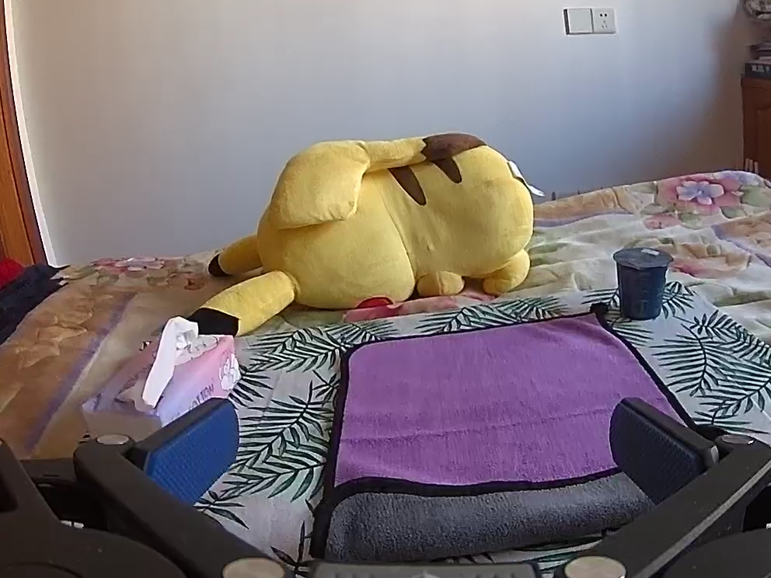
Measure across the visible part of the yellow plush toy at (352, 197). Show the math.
Actual size ≈ 21.4 cm
Edge pixels: (343, 141), (368, 298)
Apparent size = √((368 - 343)² + (298 - 141)²) = 159 px
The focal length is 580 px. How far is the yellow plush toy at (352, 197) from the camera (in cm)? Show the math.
Depth = focal length × actual size / apparent size = 580 × 21.4 / 159 = 78.1 cm
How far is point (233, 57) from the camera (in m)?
1.61
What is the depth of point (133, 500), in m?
0.07
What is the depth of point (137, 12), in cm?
152.2
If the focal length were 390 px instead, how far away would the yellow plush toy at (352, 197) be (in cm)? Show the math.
Depth = focal length × actual size / apparent size = 390 × 21.4 / 159 = 52.5 cm
